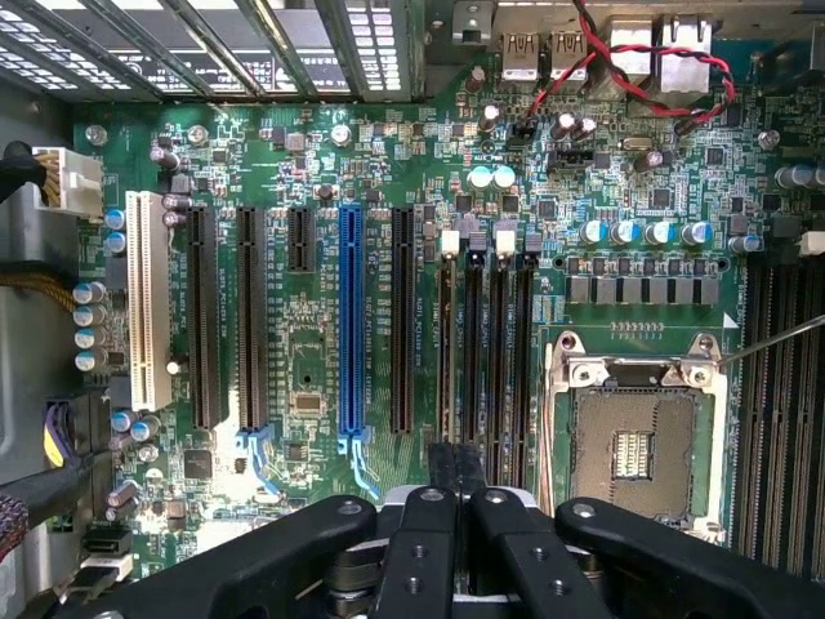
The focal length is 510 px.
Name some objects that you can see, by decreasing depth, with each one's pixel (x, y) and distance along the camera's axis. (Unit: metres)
1. white power connector: [124, 564]; 0.211 m
2. green motherboard: [355, 290]; 0.200 m
3. white power connector: [80, 178]; 0.185 m

